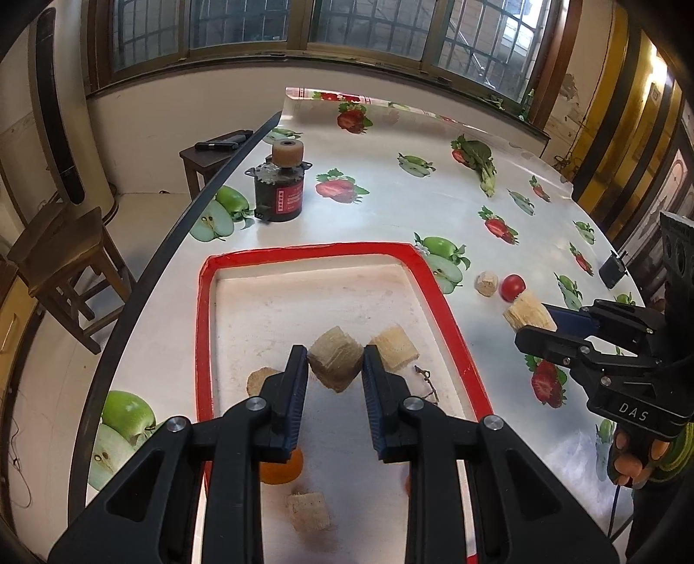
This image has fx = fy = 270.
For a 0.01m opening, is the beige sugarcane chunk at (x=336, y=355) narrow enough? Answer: No
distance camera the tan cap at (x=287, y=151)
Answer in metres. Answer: 0.246m
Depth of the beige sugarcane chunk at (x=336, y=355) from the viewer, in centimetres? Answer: 10.9cm
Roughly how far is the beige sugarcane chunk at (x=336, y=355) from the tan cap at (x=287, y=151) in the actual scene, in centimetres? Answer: 22.0cm
